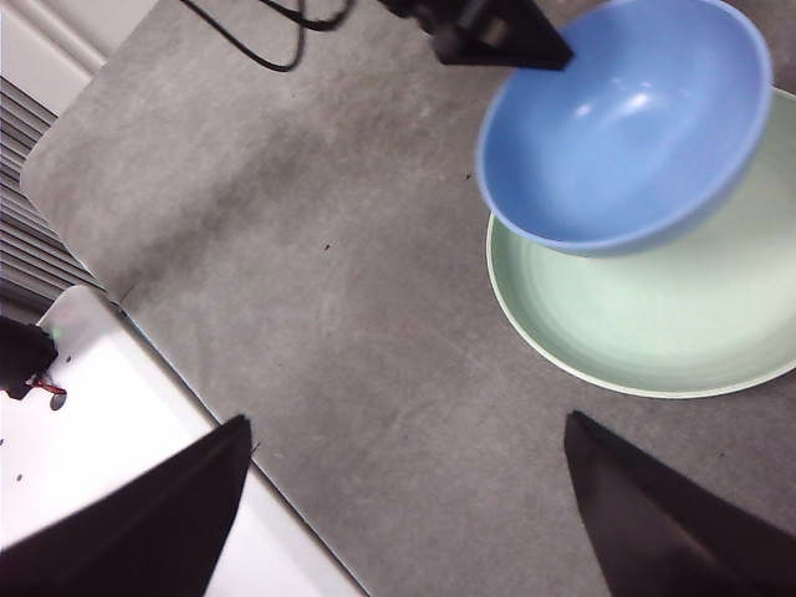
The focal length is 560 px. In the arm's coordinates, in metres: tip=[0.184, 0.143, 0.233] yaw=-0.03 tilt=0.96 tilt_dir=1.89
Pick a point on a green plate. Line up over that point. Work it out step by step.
Green plate: at (689, 317)
Where the gripper would land: (583, 535)
Offset right in the picture ~ 0.073 m
Offset up in the picture ~ 0.108 m
Picture right, in the arm's axes = (cos(yaw), sin(yaw)) = (cos(-0.03), sin(-0.03)) = (1.000, -0.030)
Picture up, in the arm's axes = (-sin(yaw), cos(yaw)) = (0.030, 1.000)
Move = offset right * picture right + offset up * picture up = 0.073 * (1.000, -0.030) + 0.108 * (0.030, 1.000) = (0.076, 0.106) m
New position = tip + move = (0.184, 0.143) + (0.076, 0.106) = (0.260, 0.249) m
Distance to move = sqrt(0.076**2 + 0.106**2) = 0.130 m
Lined up before moving (within 0.02 m)? 0.130 >= 0.02, so no
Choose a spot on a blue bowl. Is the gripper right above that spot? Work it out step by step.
Blue bowl: at (606, 154)
Where the gripper would land: (583, 535)
Offset right in the picture ~ 0.048 m
Offset up in the picture ~ 0.190 m
Picture right, in the arm's axes = (cos(yaw), sin(yaw)) = (cos(-0.03), sin(-0.03)) = (1.000, -0.030)
Picture up, in the arm's axes = (-sin(yaw), cos(yaw)) = (0.030, 1.000)
Move = offset right * picture right + offset up * picture up = 0.048 * (1.000, -0.030) + 0.190 * (0.030, 1.000) = (0.054, 0.189) m
New position = tip + move = (0.184, 0.143) + (0.054, 0.189) = (0.238, 0.332) m
Distance to move = sqrt(0.054**2 + 0.189**2) = 0.197 m
Lined up (within 0.02 m)? 0.197 >= 0.02, so no
